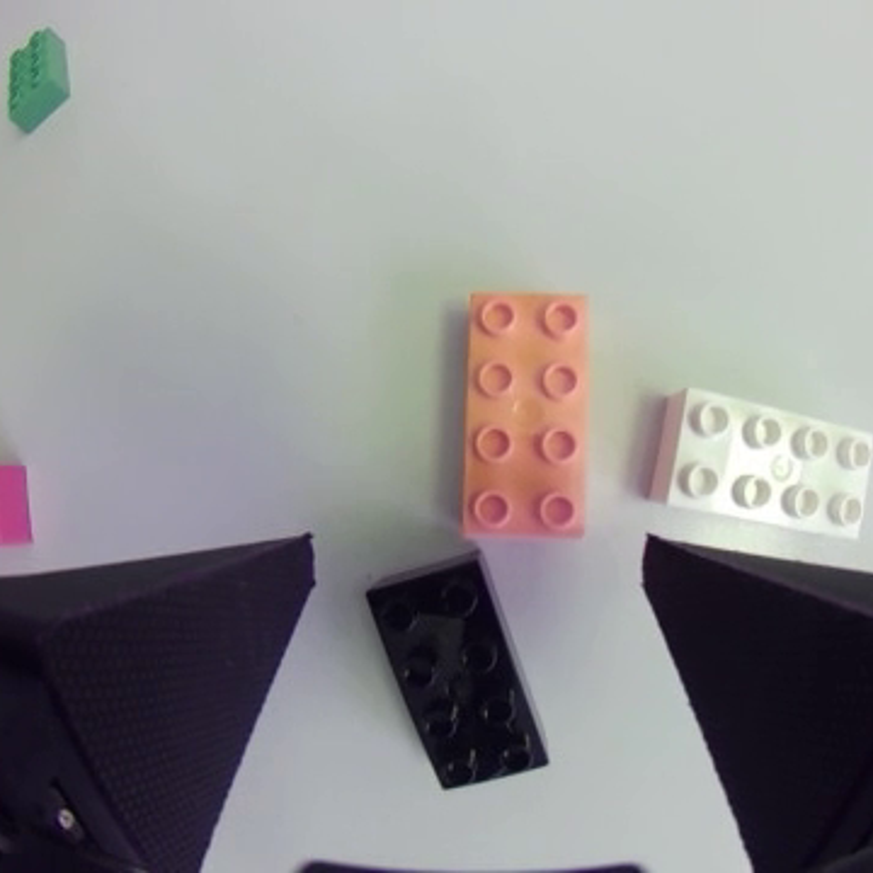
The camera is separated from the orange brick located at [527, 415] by 13.8 centimetres.
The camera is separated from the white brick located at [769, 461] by 13.3 centimetres.
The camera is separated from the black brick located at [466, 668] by 13.0 centimetres.
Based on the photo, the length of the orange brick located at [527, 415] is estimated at 6.2 centimetres.
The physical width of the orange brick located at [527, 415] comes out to 3.1 centimetres.
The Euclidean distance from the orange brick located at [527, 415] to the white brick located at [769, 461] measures 6.7 centimetres.
